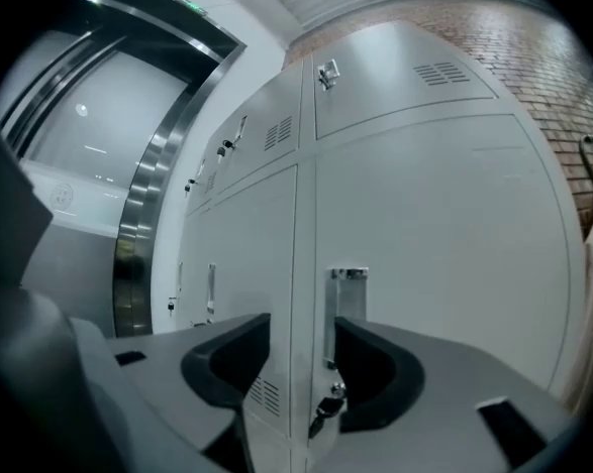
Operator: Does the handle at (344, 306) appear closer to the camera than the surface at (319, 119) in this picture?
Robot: yes
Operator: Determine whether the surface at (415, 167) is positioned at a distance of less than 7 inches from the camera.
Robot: yes
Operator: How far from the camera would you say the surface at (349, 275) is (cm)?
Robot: approximately 13.3 centimeters
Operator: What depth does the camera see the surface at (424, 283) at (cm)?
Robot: approximately 9.4 centimeters
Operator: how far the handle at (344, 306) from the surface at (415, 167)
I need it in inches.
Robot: approximately 5.8 inches
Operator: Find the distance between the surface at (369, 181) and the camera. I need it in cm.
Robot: approximately 13.9 centimeters
